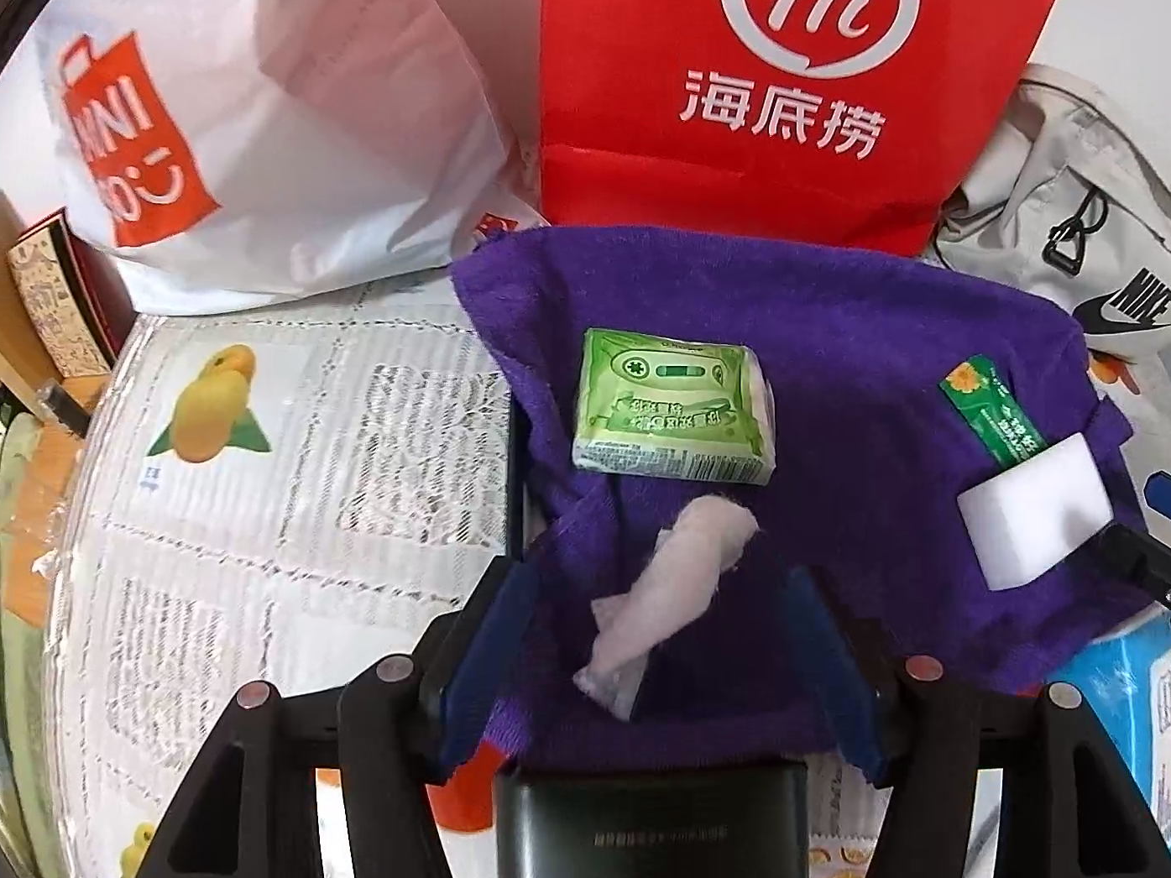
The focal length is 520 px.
To pick up the green tissue pack, how wide is it across? A rough figure will do. Spell it out.
=> fifty-one millimetres
Give an estimate of the overall length of the green tissue pack. A rough figure will do. Spell it out.
=> seventy-three millimetres
